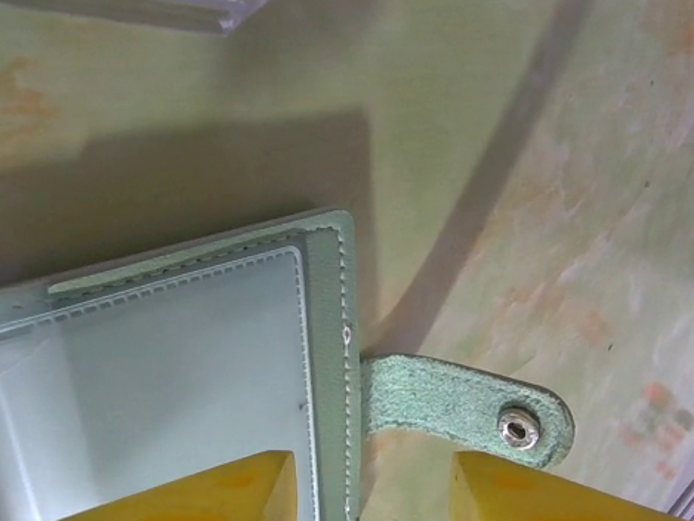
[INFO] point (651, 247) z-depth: 10.0 in
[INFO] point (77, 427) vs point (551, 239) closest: point (77, 427)
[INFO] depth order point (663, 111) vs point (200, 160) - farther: point (663, 111)
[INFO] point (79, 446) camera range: 3.6 in
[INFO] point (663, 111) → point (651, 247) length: 2.5 in
